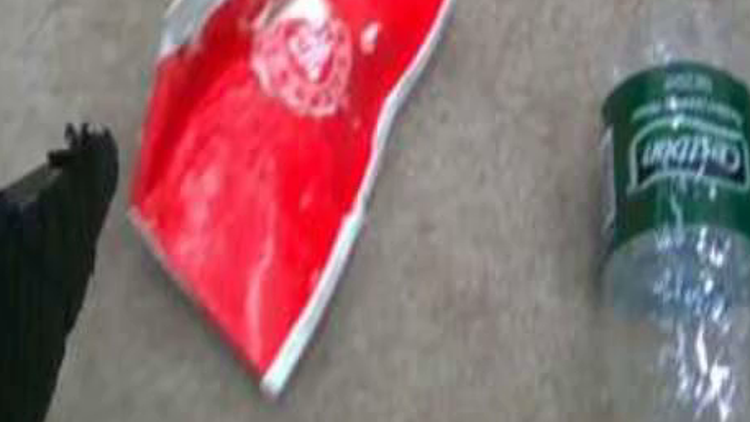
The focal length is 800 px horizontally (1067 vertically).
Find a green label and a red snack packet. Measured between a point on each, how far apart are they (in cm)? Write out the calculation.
Green label: at (681, 165), depth ~ 28.2 cm
Red snack packet: at (304, 28), depth ~ 30.2 cm
Offset across the image ~ 14.1 cm
Depth offset = 30.2 - 28.2 = 2.0 cm
Distance = sqrt(offset across the image**2 + depth offset**2) = sqrt(14.1**2 + 2.0**2) = 14.2 cm
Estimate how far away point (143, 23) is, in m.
0.346
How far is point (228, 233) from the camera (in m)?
0.279
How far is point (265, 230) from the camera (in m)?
0.283
